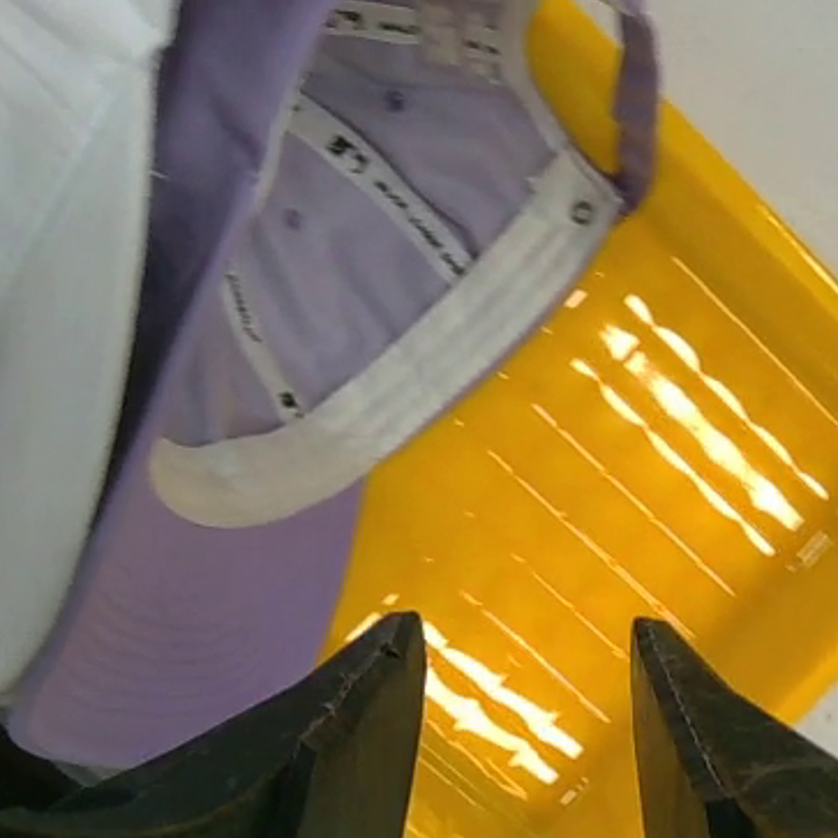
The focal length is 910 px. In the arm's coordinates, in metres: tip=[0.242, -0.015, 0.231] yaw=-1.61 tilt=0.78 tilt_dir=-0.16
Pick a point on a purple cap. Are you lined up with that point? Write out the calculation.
Purple cap: pixel (377, 206)
Where the gripper would land if lowered straight down: (482, 520)
Error right in the picture: about -0.039 m
Error up in the picture: about 0.120 m
Picture right, in the arm's axes = (cos(yaw), sin(yaw)) = (cos(-1.61), sin(-1.61)) = (-0.039, -0.999)
Picture up, in the arm's axes = (-sin(yaw), cos(yaw)) = (0.999, -0.039)
Move = error right * picture right + error up * picture up = -0.039 * (-0.039, -0.999) + 0.120 * (0.999, -0.039) = (0.121, 0.034) m
New position = tip + move = (0.242, -0.015) + (0.121, 0.034) = (0.363, 0.019) m
Distance to move = sqrt(0.121^2 + 0.034^2) = 0.126 m
Lined up (within 0.02 m)? 0.126 >= 0.02, so no
